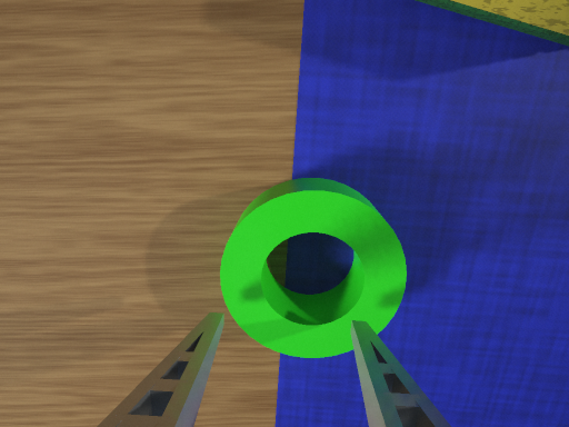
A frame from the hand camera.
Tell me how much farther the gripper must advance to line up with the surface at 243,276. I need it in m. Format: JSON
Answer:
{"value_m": 0.007}
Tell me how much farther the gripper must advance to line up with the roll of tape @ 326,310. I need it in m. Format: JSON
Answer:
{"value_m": 0.014}
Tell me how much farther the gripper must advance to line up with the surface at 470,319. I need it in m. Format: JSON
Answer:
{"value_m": 0.027}
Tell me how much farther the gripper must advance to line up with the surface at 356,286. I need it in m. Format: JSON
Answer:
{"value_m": 0.014}
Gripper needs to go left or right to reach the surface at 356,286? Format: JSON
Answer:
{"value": "right"}
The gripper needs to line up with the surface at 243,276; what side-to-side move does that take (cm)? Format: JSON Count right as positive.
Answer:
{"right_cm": -1.4}
